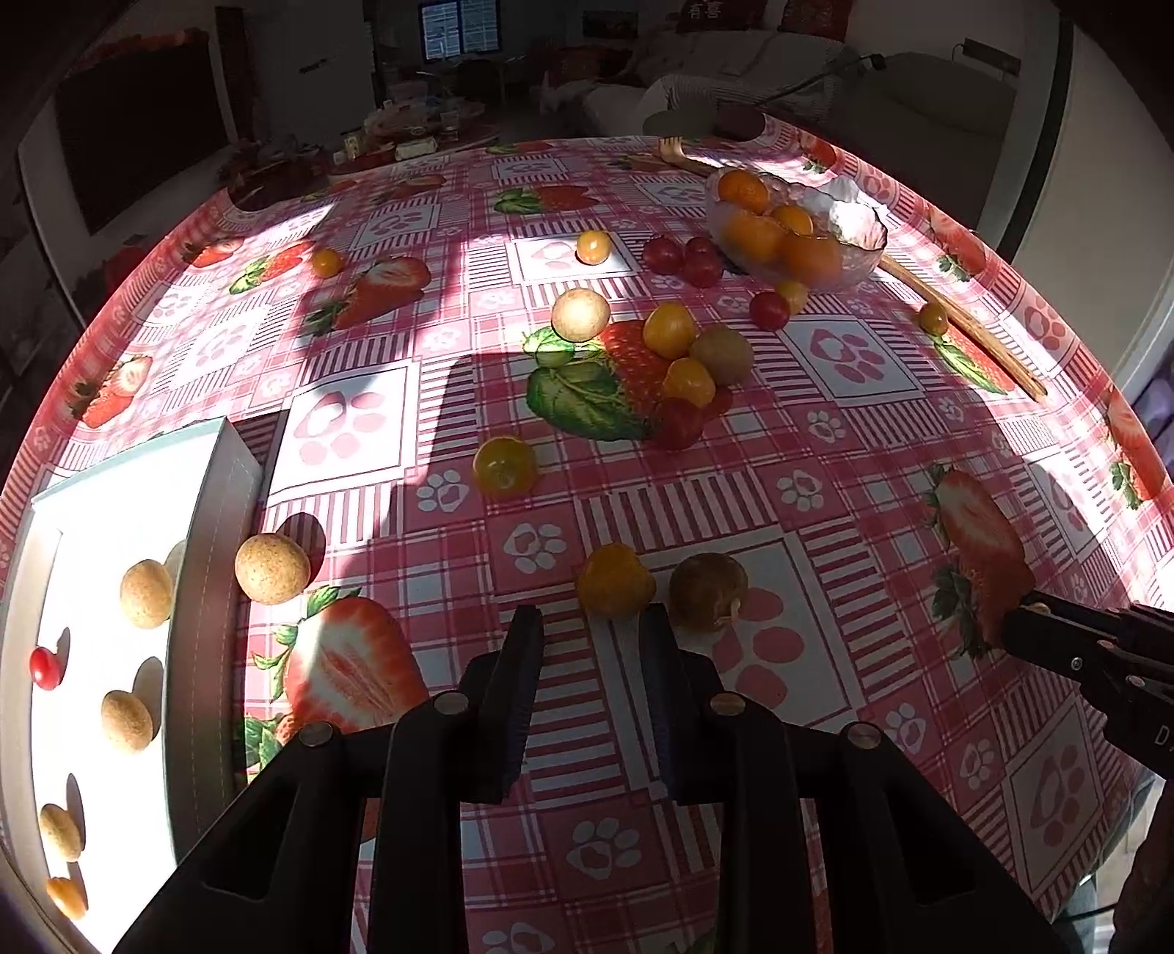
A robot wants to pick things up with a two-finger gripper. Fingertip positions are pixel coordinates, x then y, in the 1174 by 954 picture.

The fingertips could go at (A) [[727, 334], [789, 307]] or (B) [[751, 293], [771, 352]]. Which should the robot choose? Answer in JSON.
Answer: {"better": "B", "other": "blocked"}

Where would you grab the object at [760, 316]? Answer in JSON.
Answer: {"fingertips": [[730, 315], [801, 327]]}

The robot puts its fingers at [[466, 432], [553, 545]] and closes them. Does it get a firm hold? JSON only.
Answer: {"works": true}

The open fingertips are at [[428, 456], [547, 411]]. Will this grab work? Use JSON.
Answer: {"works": false, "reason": "misses"}

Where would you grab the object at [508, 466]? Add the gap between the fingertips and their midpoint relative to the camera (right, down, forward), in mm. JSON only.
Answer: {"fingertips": [[447, 495], [570, 465]], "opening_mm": 43, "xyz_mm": [-28, -7, 151]}

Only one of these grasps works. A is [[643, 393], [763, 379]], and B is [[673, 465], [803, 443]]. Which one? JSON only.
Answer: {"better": "A", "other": "slips"}

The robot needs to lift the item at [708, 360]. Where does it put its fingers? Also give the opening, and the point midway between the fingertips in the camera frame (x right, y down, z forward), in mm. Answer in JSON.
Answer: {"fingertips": [[647, 371], [735, 420]], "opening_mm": 41, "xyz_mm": [39, -42, 172]}

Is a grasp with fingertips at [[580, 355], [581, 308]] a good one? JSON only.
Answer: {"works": true}

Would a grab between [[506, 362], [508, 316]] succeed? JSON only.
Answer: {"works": false, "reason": "misses"}

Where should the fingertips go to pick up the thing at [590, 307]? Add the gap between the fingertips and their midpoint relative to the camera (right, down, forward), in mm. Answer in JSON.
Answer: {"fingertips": [[542, 313], [619, 350]], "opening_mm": 47, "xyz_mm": [-6, -78, 195]}

